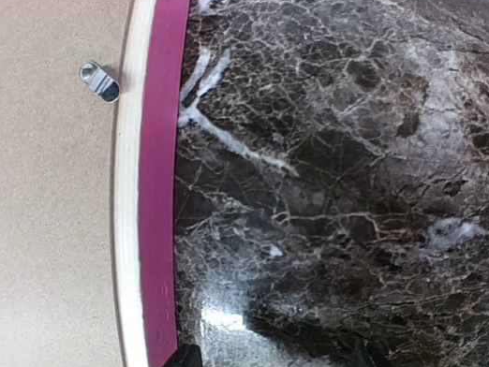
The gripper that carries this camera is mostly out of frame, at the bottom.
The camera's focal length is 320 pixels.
The small metal clip at pixel (x=93, y=75) left of the gripper? (yes/no)
Yes

How far in the gripper's pointing direction does the small metal clip at pixel (x=93, y=75) lie beyond the fingertips? Reply in plain English.
The forward distance from the fingertips along the approach axis to the small metal clip at pixel (x=93, y=75) is 4.1 cm.

How much do I need to move up or down, in my own frame, to center the gripper on the small metal clip at pixel (x=93, y=75)? Reply in plain English.
From the hand camera's perspective, the small metal clip at pixel (x=93, y=75) is offset from the gripper centerline by 8.5 cm up.

